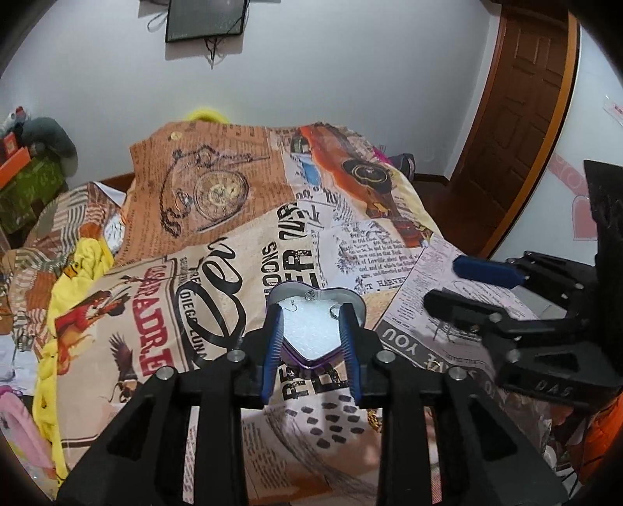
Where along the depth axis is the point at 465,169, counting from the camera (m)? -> 1.733
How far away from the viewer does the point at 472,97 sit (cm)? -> 141.1
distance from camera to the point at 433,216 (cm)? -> 161.4
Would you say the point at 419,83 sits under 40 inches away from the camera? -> no
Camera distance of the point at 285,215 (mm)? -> 403
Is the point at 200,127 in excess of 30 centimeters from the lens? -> yes
